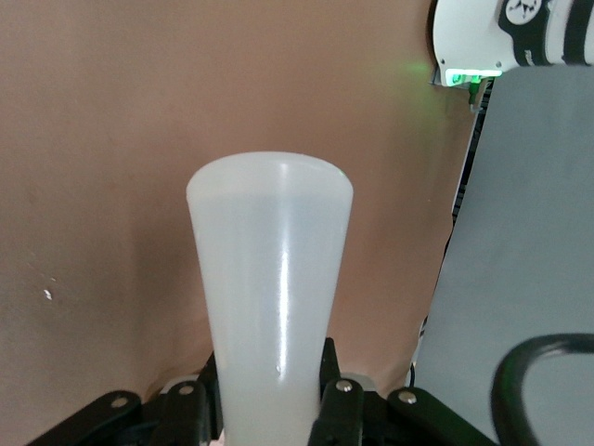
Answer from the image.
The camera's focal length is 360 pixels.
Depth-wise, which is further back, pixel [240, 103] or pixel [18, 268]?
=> Pixel [240, 103]
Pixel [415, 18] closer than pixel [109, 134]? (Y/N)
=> N
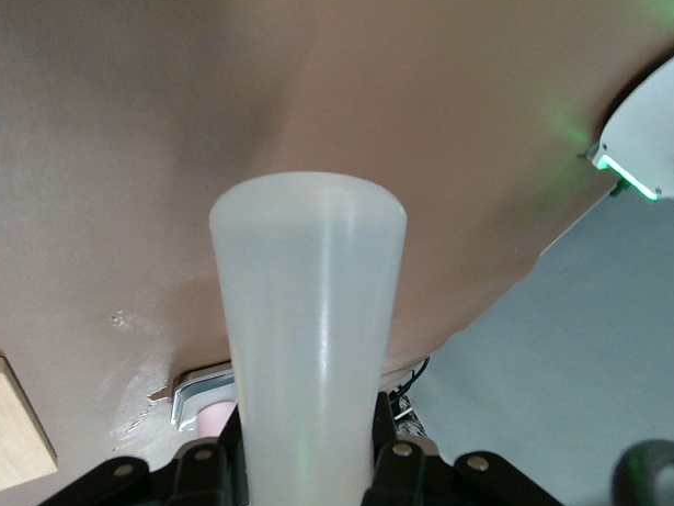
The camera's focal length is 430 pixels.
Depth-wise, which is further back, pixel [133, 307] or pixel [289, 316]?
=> Pixel [133, 307]
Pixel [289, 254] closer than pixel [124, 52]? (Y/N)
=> Y
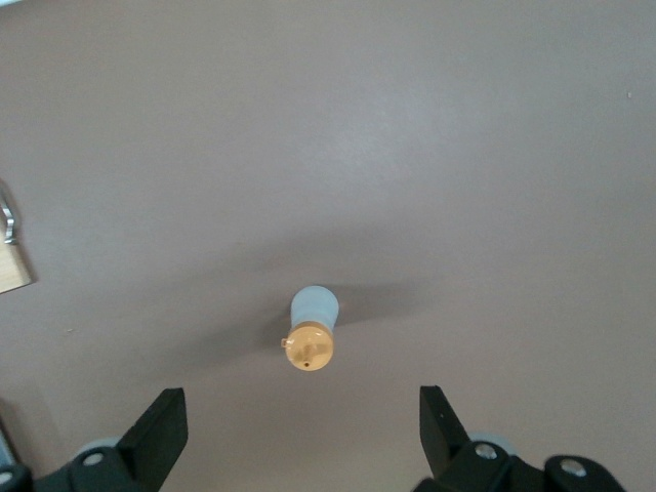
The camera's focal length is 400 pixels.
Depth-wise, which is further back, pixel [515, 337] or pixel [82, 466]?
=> Pixel [515, 337]
